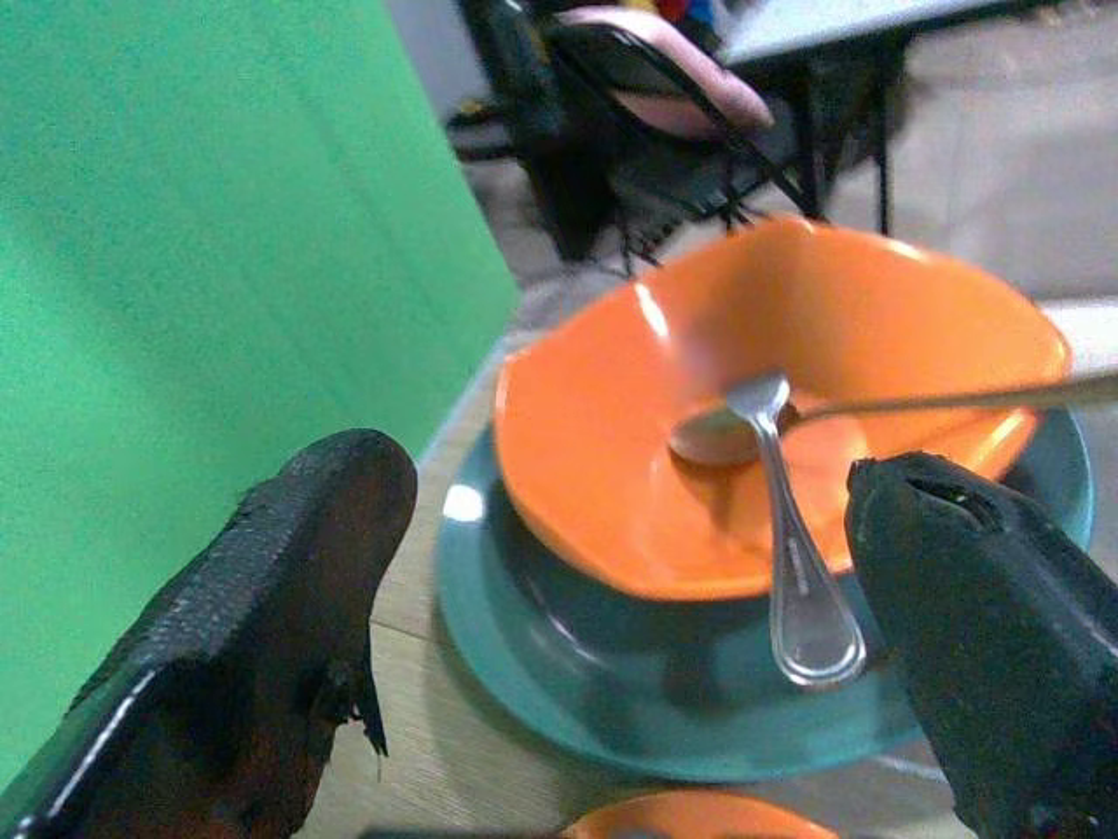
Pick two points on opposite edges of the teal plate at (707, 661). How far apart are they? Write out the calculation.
Actual size ~ 17.2 cm
Edges: (437, 553), (903, 739)
Size in pixels = sqrt((903 - 437)**2 + (739 - 553)**2) = 502 px
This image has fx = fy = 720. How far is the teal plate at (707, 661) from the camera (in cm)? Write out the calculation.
Distance = focal length * actual size / size in pixels = 720 * 17.2 / 502 = 24.7 cm
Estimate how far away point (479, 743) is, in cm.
25.2
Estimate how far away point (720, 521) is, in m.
0.279
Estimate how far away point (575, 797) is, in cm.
22.2
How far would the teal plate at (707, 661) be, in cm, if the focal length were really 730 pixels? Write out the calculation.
Distance = focal length * actual size / size in pixels = 730 * 17.2 / 502 = 25.0 cm
